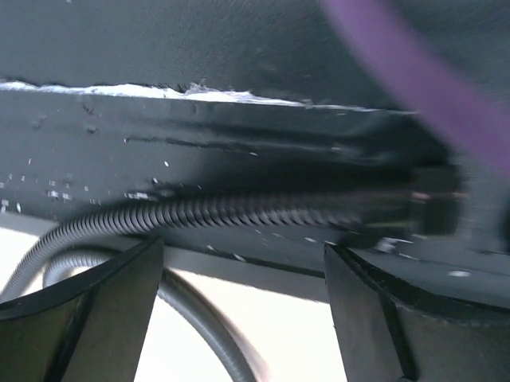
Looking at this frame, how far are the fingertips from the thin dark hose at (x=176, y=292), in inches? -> 2.4 in from the fingertips.
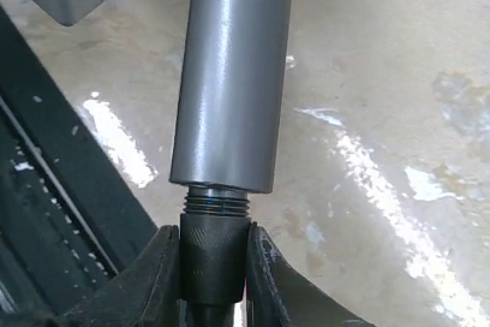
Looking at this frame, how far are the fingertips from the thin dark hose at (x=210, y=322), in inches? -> 1.1 in from the fingertips.
